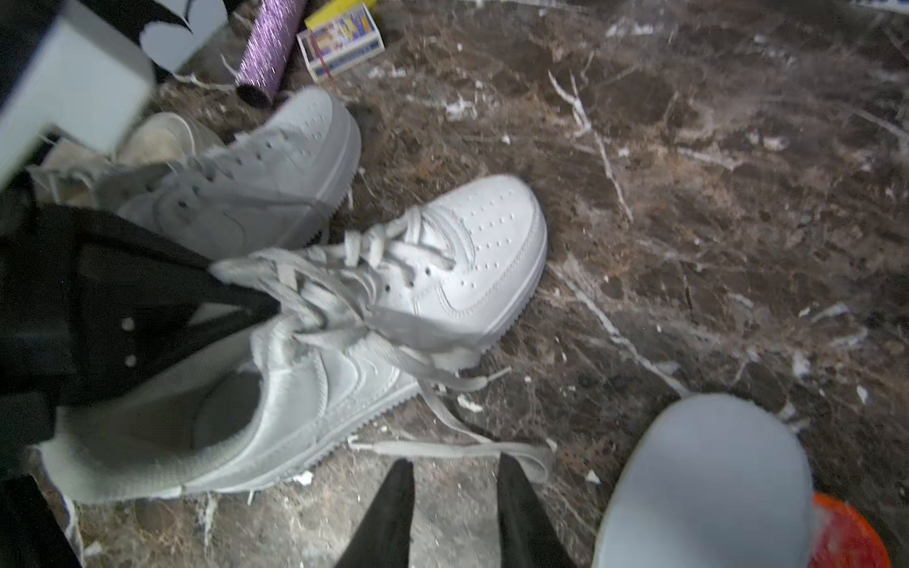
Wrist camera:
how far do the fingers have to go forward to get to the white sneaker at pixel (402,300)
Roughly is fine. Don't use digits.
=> Ninety-seven millimetres
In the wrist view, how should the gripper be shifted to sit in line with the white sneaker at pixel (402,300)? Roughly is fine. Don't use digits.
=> Left twenty-eight millimetres, up three millimetres
